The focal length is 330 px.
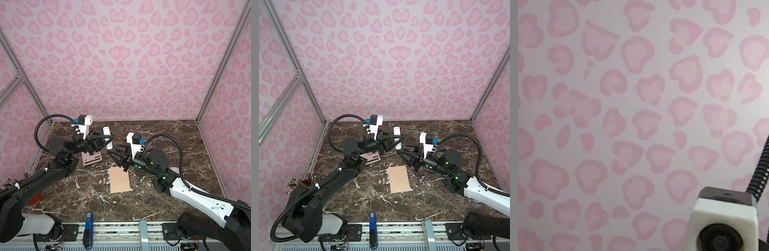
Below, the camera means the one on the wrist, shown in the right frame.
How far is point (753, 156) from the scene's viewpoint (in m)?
0.752

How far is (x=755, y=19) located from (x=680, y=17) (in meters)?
0.164

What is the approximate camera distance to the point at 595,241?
28.43 inches

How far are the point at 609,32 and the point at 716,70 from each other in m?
0.242

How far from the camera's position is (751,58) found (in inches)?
29.72

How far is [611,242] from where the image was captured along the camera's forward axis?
2.380ft

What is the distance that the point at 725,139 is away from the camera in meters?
0.749

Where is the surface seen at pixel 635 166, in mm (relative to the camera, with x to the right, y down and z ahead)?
(-20, 89, 732)

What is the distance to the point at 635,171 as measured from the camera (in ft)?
2.402

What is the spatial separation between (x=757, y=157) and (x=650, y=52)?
32.0 cm

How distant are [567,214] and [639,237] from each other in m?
0.169

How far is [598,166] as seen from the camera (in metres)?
0.725

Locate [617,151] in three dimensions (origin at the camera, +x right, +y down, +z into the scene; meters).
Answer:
(-0.060, 0.057, 0.729)

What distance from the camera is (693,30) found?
0.747m

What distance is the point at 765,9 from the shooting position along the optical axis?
75.8 cm

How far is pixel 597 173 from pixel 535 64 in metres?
0.251

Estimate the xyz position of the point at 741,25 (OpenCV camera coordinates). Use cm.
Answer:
(20.7, -19.5, 75.4)
